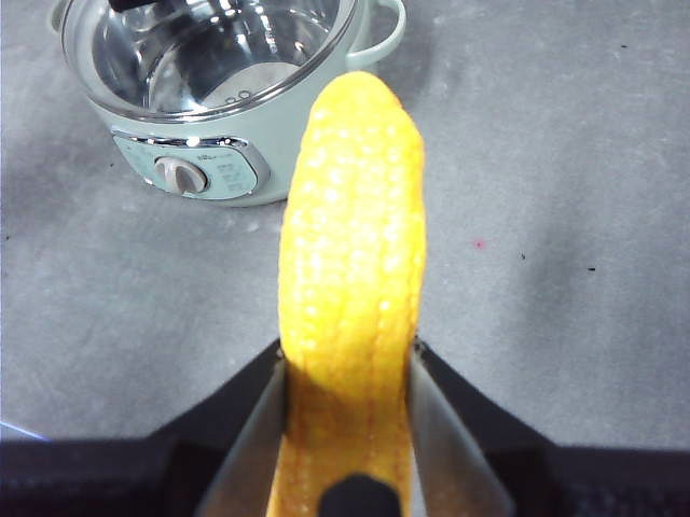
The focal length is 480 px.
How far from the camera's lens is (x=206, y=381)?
0.395 meters

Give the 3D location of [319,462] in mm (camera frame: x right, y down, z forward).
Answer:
(-8, 49, 116)

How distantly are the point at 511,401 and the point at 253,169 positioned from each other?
26.0 centimetres

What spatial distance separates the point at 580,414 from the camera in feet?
1.145

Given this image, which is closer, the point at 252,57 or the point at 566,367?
the point at 566,367

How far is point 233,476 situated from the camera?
8.2 cm

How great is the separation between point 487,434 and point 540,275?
13.21 inches

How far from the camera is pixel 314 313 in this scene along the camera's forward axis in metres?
0.111

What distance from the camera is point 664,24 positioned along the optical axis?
0.479m

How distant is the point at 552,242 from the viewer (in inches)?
15.91

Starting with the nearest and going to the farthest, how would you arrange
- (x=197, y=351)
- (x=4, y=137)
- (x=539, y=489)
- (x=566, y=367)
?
1. (x=539, y=489)
2. (x=566, y=367)
3. (x=197, y=351)
4. (x=4, y=137)

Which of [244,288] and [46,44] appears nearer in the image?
[244,288]

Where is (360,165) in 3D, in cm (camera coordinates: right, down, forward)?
(0.2, -2.1, 11.1)

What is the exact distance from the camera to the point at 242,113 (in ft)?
1.099

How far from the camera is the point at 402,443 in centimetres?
11.8

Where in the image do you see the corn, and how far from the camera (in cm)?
(352,268), 11.0 cm

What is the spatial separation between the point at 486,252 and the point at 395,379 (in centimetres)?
31.1

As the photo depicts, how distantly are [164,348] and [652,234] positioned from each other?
41.3cm
